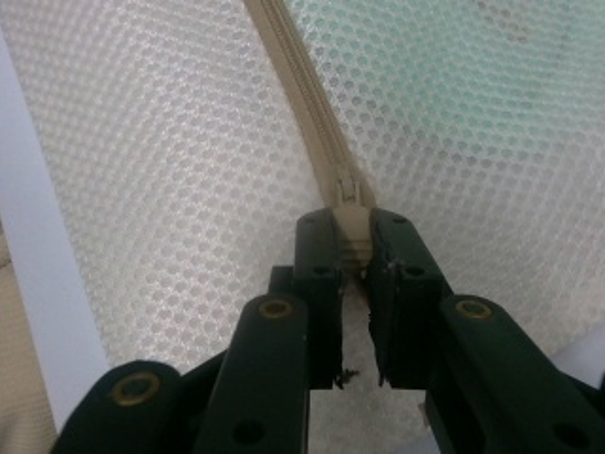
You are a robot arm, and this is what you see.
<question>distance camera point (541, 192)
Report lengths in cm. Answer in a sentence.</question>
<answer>Looking through the camera, point (541, 192) is about 13.2 centimeters away.</answer>
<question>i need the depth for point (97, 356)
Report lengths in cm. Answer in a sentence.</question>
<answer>The camera is separated from point (97, 356) by 13.1 centimeters.</answer>
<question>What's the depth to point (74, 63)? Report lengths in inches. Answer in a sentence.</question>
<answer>In this image, the depth of point (74, 63) is roughly 5.8 inches.</answer>
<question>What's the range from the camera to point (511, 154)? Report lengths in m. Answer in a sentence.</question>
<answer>From the lens, point (511, 154) is about 0.133 meters away.</answer>
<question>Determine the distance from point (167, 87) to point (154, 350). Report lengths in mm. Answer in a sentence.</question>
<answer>distance from point (167, 87) to point (154, 350) is roughly 88 millimeters</answer>
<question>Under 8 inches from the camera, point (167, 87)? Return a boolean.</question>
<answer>true</answer>
